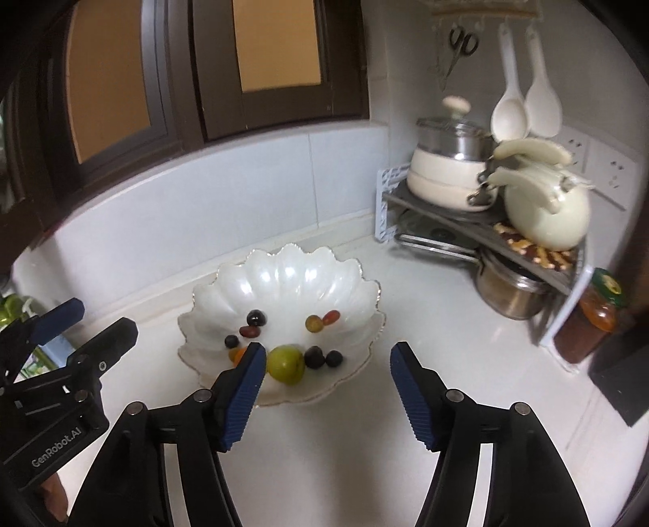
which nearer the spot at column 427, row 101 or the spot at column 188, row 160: spot at column 188, row 160
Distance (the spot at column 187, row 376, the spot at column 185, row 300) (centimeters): 17.1
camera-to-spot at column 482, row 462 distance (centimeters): 19.1
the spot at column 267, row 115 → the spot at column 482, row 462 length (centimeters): 63.2
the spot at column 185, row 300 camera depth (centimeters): 43.1
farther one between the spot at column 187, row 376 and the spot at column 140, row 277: spot at column 140, row 277
